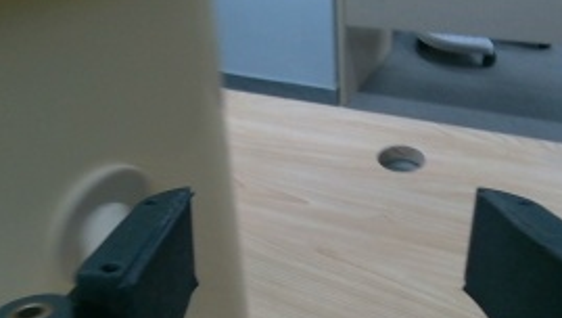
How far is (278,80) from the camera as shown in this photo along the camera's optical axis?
6.133ft

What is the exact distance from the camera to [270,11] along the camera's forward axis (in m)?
1.71

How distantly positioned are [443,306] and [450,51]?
1.82 meters

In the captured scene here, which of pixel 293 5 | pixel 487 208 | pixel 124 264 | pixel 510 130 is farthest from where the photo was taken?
pixel 293 5

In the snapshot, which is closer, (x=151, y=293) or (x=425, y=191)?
(x=151, y=293)

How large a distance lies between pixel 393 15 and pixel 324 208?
125.9 cm

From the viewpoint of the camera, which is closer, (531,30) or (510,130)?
(531,30)

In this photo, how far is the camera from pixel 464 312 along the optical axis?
31.7 cm

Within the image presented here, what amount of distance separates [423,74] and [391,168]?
61.90 inches

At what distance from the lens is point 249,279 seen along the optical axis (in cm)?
36.4

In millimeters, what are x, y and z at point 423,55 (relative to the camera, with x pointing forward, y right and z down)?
(2065, 643, -464)

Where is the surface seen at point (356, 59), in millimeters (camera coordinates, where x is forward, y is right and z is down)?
(1781, 293, -382)

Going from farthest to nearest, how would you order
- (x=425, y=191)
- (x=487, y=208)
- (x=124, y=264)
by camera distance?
(x=425, y=191) > (x=487, y=208) > (x=124, y=264)

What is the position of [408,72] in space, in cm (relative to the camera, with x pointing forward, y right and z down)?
(194.8, 54.5, -36.7)

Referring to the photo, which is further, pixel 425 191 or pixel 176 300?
pixel 425 191

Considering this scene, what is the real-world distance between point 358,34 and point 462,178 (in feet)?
4.61

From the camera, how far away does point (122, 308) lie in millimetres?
66

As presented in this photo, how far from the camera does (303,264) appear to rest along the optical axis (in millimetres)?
370

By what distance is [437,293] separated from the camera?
33.3 cm

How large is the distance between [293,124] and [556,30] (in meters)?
1.12

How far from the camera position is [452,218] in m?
0.40

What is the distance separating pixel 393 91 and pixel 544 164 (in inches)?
56.18

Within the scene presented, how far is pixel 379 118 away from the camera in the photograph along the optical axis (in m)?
0.55
